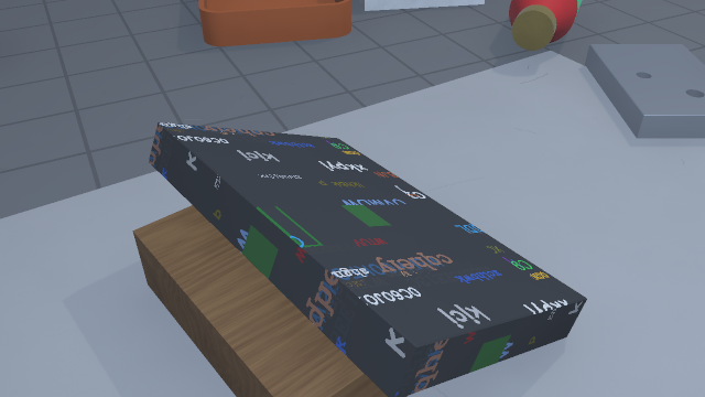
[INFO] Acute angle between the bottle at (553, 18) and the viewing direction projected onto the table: 23 degrees
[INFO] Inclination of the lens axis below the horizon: 37 degrees
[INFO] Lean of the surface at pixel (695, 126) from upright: 0 degrees
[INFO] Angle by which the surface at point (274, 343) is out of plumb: 90 degrees
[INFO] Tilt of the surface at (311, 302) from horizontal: 65 degrees
